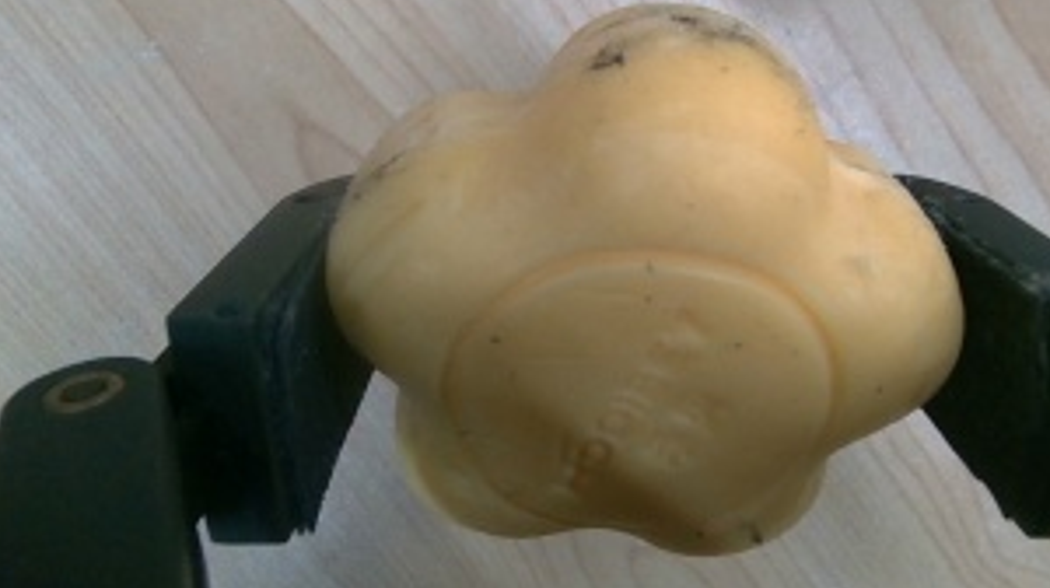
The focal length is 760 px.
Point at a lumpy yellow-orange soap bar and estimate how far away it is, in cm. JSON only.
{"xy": [642, 274], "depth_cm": 6.2}
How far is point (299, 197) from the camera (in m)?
0.085
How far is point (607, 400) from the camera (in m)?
0.065
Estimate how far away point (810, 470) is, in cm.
7.1
